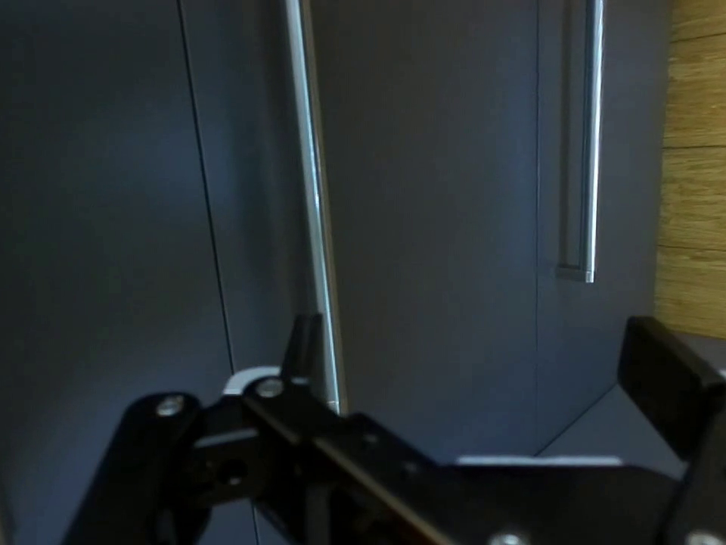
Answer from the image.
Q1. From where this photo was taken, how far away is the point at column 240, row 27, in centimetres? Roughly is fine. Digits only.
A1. 25

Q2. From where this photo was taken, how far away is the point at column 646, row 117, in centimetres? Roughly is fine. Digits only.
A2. 64

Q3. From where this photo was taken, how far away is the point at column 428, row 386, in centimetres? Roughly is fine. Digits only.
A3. 39

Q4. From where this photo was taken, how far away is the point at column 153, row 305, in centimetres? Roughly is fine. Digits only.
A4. 24

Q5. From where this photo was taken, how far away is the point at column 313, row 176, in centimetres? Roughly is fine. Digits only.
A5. 26

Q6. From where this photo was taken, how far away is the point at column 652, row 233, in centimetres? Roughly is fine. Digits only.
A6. 70

